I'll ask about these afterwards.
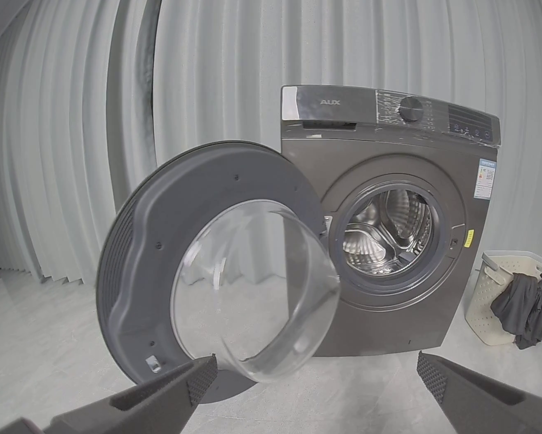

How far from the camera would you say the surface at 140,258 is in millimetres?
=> 215 mm
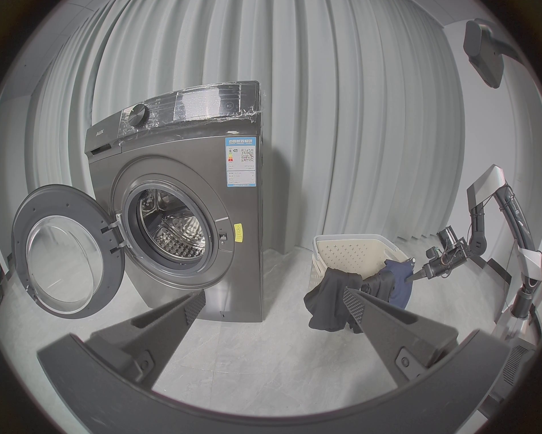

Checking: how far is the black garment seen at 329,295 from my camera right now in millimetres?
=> 386 mm
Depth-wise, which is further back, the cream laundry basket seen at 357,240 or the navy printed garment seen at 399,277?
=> the cream laundry basket
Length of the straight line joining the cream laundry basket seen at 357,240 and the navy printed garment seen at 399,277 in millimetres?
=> 271 mm
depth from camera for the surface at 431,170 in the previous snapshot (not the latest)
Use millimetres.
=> 441 mm
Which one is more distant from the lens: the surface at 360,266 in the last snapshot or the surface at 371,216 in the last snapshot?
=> the surface at 371,216 in the last snapshot
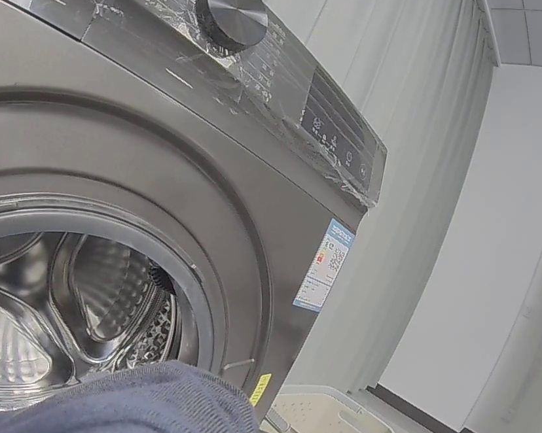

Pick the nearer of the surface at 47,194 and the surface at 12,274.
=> the surface at 47,194
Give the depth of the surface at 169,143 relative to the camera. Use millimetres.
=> 245 mm
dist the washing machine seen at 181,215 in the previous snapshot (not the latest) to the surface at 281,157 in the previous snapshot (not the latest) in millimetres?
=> 632 mm
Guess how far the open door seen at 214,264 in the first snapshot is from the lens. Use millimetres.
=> 251 mm
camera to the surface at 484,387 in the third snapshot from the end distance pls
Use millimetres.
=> 35 mm
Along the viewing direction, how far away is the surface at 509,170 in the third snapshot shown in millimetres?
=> 2200 mm
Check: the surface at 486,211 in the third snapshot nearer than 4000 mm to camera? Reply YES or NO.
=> YES
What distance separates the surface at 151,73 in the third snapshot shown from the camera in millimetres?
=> 215 mm
